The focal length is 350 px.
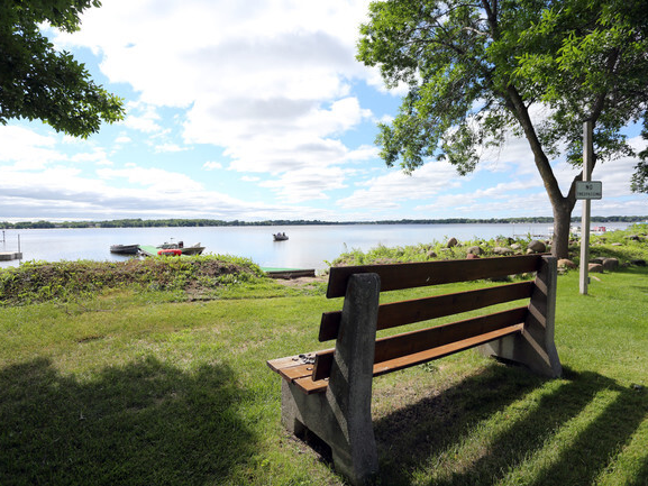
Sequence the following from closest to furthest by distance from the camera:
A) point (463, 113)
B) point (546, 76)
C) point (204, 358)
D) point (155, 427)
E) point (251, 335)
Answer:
1. point (155, 427)
2. point (204, 358)
3. point (251, 335)
4. point (546, 76)
5. point (463, 113)

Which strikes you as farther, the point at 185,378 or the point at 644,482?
the point at 185,378

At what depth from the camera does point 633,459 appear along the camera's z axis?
2383 mm

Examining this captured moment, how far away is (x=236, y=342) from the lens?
4.84 meters

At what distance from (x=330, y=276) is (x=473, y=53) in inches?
547

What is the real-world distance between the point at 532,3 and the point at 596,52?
404cm

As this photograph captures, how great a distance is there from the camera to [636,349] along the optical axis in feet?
15.0

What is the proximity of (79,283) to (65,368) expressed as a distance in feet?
15.6

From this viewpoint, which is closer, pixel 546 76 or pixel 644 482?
pixel 644 482

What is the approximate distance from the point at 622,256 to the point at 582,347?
12.6 metres

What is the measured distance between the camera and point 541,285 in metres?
3.67

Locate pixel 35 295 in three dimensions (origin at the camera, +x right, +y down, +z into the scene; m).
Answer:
(-5.94, 1.09, 7.01)

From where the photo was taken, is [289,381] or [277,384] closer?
[289,381]

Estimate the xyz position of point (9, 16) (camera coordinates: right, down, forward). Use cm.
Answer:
(-299, -215, 323)

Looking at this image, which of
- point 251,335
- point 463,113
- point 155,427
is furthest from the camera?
point 463,113

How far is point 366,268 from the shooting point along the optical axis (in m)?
2.20

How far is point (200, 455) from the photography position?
2.43 metres

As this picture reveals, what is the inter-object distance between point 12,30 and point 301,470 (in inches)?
212

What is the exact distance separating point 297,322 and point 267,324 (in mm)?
498

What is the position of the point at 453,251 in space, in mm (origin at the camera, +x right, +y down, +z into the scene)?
(5211, 367, 14278)

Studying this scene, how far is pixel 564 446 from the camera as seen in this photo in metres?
2.54

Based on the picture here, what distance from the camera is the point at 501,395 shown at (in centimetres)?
333

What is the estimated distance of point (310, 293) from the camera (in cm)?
904
